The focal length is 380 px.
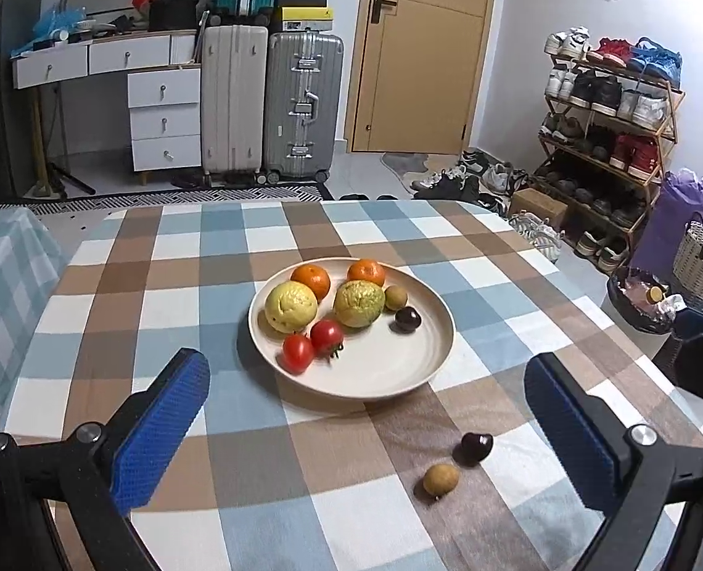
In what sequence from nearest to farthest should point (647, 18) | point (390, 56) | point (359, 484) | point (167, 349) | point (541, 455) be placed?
point (359, 484) → point (541, 455) → point (167, 349) → point (647, 18) → point (390, 56)

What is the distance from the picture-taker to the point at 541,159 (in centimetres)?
202.6

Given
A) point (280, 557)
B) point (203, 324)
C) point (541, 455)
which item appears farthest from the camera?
point (203, 324)

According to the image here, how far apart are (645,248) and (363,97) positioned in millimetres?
1825

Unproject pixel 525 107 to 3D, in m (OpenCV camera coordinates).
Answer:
(1.114, -1.116, 2.053)

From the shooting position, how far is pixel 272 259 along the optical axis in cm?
47.3

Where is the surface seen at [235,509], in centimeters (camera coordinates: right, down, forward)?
(-8.0, 15.7, 22.2)

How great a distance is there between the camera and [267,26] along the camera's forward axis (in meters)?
1.422

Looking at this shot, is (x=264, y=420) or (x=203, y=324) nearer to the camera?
(x=264, y=420)

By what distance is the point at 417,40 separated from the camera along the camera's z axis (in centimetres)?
201.8

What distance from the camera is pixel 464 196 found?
1801 millimetres

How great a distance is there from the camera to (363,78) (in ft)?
6.872

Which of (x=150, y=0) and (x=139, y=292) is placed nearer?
(x=139, y=292)

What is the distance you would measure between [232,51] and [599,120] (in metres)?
1.748

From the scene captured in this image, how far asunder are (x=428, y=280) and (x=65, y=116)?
2.249 m

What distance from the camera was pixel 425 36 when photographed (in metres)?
2.012

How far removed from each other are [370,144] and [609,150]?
5.012ft

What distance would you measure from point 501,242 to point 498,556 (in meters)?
0.479

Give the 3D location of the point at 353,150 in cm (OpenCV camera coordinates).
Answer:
(1.0, -88.4, 238.2)

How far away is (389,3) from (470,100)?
0.939 m

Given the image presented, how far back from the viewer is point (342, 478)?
254mm

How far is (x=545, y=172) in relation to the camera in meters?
1.727

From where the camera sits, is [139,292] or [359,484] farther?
[139,292]
